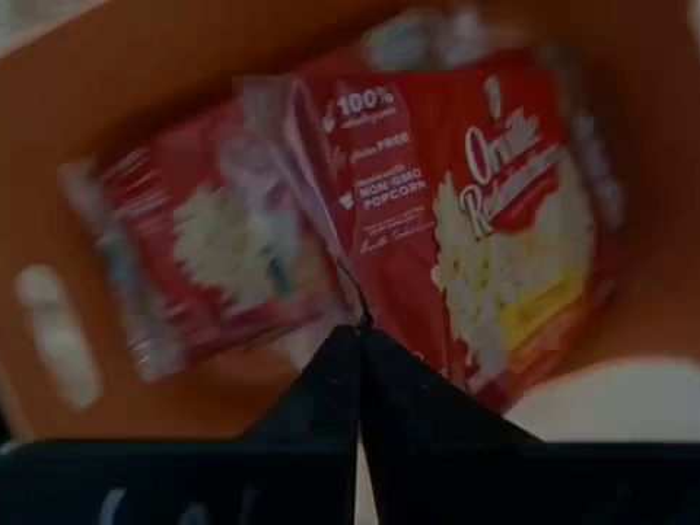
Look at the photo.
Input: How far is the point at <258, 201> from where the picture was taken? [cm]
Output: Depth: 19.7 cm.
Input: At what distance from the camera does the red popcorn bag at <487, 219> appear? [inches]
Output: I'd estimate 7.5 in.
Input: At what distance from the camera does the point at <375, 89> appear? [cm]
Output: Depth: 18.6 cm.
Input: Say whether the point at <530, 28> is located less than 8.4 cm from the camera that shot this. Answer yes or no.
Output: No.
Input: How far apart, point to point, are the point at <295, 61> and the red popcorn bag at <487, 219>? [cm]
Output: I'd say 10.7 cm.
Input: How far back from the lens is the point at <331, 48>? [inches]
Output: Its depth is about 8.1 in.
